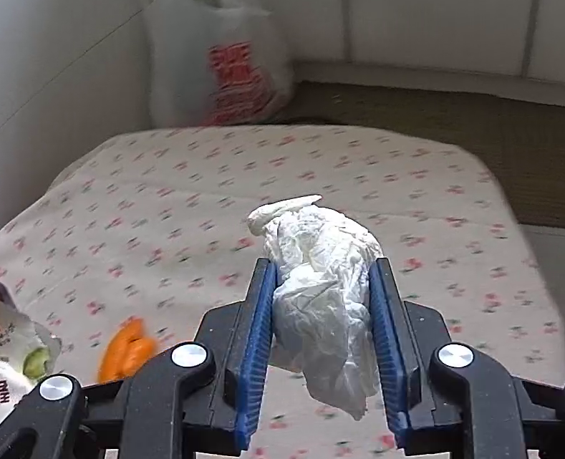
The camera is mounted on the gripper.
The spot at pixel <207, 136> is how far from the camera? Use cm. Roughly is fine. 53
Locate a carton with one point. carton not visible
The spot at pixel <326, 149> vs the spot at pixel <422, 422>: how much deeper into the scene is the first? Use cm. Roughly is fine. 41
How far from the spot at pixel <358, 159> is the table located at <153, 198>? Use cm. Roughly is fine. 23
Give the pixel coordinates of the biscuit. can't see any biscuit
